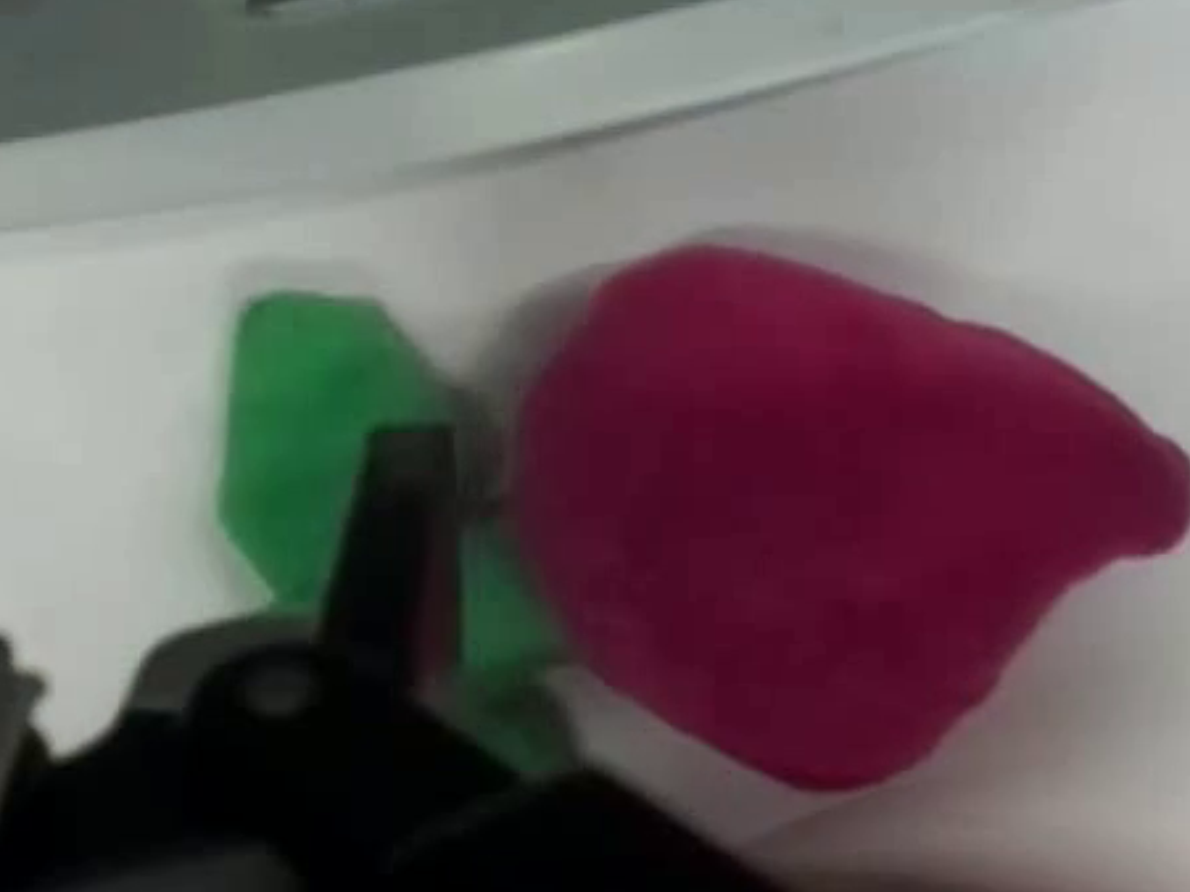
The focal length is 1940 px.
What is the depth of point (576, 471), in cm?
20.7
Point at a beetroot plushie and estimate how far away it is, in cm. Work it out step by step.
Position in the image: (827, 486)
Opposite edges: (547, 366), (1026, 633)
Size in the image = √((1026 − 547)² + (633 − 366)²) = 548 px
True size ≈ 5.8 cm
Distance = focal length × true size ÷ size in the image = 1940 × 5.8 ÷ 548 = 20.5 cm
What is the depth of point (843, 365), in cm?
19.9
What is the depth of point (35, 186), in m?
0.19
